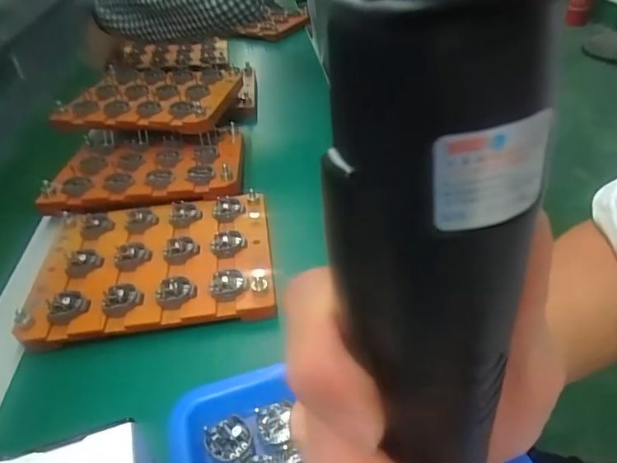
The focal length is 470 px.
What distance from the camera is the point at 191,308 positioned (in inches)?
13.57

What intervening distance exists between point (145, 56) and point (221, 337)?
66.6 centimetres

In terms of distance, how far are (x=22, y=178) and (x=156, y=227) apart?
3.494 ft

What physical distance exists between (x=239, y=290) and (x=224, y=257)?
0.05 m

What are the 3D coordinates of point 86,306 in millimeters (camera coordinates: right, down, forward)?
(-166, 56, 349)

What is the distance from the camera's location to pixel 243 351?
1.169 feet

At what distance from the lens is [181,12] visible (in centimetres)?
58.7

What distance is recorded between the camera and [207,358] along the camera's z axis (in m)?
0.35

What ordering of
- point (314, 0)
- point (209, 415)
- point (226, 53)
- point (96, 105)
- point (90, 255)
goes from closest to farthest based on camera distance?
point (209, 415)
point (90, 255)
point (96, 105)
point (314, 0)
point (226, 53)

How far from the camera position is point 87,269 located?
387 millimetres

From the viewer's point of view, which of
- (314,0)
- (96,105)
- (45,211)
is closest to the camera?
(45,211)

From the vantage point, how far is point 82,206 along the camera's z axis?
44.3 cm

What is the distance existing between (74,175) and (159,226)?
0.12 meters

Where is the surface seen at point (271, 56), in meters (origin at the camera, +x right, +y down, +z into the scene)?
(-0.076, -0.359, 0.957)

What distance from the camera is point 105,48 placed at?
0.75 m

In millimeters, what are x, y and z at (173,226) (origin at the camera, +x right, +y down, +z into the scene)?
(-124, -4, 428)

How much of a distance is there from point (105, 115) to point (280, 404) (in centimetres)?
41.5

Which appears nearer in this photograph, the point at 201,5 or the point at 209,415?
the point at 209,415

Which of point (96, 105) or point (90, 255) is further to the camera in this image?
point (96, 105)

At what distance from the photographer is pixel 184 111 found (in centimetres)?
52.4

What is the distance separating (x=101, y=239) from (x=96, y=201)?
4.6 cm

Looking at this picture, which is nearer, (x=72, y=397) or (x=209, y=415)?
(x=209, y=415)

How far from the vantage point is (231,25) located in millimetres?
594
